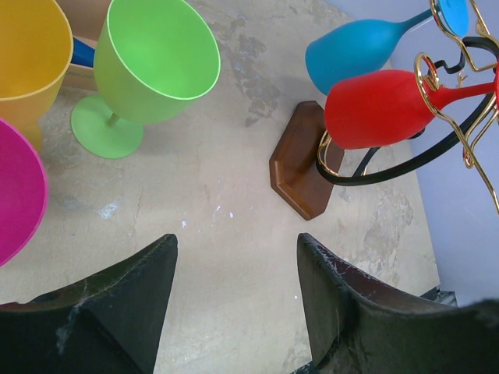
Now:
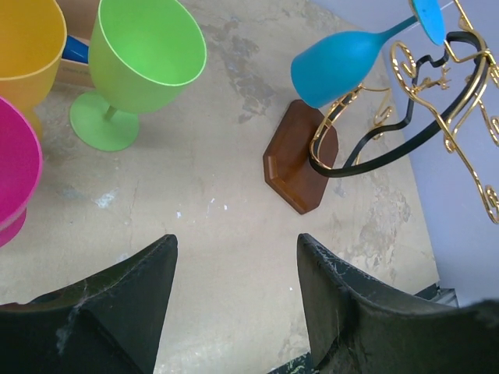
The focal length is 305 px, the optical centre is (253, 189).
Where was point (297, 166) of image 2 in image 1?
[303, 170]
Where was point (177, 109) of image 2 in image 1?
[182, 113]
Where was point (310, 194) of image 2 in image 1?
[316, 199]
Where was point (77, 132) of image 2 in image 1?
[79, 139]
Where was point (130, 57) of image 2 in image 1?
[136, 62]
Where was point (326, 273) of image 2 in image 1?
on the gripper
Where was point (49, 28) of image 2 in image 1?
[53, 37]
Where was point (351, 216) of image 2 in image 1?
[355, 221]
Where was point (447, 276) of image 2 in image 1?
[448, 280]
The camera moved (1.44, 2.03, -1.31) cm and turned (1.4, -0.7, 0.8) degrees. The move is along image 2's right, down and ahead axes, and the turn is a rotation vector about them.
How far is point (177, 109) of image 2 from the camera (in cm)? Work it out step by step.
In image 1: (182, 113)
Lens distortion: small
Without the rotation = (182, 113) rotated by (-1.4, 0.7, -0.8) degrees = (185, 122)
Parallax in y = 122 − 109 = 13 px
Pixels from centre = 122 − 189 = -67 px
Depth = (focal length × move down − pixels from centre × move ahead) / parallax = (305 × 2.03 − (-67) × (-1.31)) / 13 = (619.15 − 87.77) / 13 = 531.38 / 13 = 40.9 cm
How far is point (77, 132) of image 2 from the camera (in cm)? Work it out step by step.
In image 1: (79, 139)
Lens distortion: small
Without the rotation = (79, 139) rotated by (-1.4, 0.7, -0.8) degrees = (84, 149)
Parallax in y = 149 − 132 = 17 px
Pixels from centre = 149 − 189 = -40 px
Depth = (focal length × move down − pixels from centre × move ahead) / parallax = (305 × 2.03 − (-40) × (-1.31)) / 17 = (619.15 − 52.4) / 17 = 566.75 / 17 = 33.3 cm
